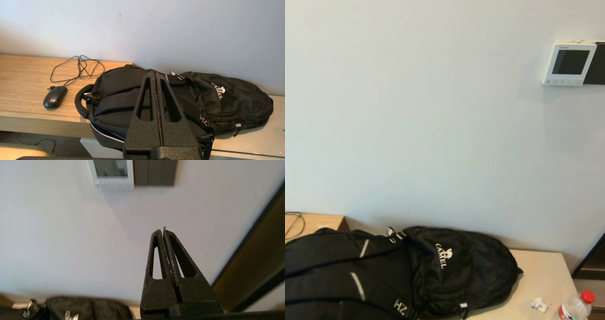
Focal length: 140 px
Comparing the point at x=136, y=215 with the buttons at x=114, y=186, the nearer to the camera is the buttons at x=114, y=186.
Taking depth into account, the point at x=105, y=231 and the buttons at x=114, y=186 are 13.3 cm apart.
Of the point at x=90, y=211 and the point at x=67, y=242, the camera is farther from the point at x=67, y=242.
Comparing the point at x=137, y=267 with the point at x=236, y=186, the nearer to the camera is the point at x=236, y=186.
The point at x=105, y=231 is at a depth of 38.6 cm.
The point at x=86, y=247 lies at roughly 42.9 cm from the camera.
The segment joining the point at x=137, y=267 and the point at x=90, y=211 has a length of 23.7 cm.
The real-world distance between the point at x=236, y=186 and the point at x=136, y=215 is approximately 22.6 cm.
